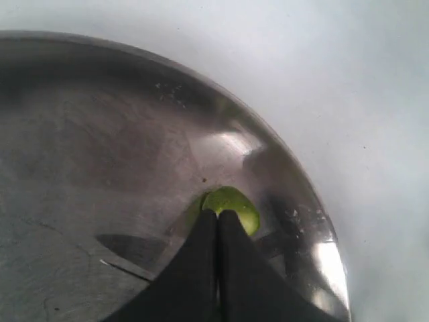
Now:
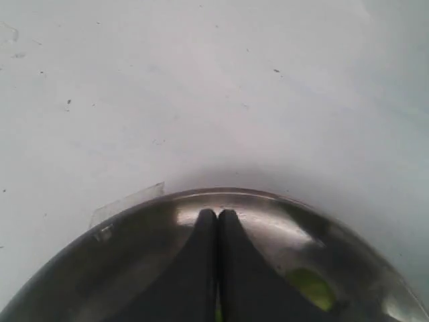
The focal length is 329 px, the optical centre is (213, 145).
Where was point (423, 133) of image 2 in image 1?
[346, 45]
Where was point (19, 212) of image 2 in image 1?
out of view
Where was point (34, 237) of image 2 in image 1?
out of view
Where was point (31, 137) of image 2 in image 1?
out of view
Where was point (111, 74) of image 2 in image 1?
out of view
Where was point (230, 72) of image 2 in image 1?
out of view
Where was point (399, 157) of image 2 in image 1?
[316, 68]
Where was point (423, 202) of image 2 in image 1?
[330, 125]
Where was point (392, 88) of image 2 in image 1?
out of view
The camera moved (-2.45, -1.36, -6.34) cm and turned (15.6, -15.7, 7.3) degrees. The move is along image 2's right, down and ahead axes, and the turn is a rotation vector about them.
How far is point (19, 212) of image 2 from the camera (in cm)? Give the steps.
In image 1: out of view, so can't triangulate
Depth by eye ≈ 18.9 cm
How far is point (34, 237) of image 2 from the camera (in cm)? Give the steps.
In image 1: out of view, so can't triangulate
Depth by eye ≈ 18.4 cm
